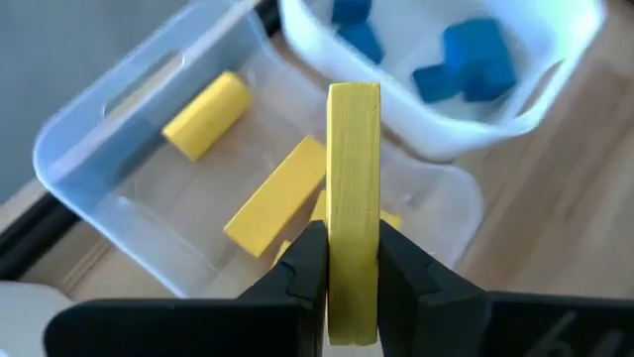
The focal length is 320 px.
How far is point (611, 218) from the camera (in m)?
0.27
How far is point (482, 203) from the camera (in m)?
0.26
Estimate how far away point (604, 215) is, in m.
0.27
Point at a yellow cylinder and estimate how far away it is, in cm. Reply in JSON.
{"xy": [206, 115], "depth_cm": 21.5}
